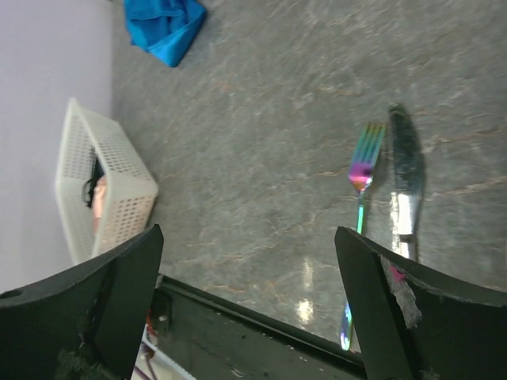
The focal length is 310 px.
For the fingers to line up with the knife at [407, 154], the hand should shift 129mm right.
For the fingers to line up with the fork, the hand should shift 101mm right.
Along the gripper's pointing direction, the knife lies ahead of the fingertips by 103mm.
